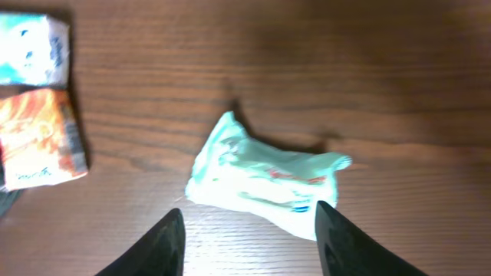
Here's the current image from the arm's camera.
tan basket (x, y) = Not in frame.
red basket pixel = Not in the image.
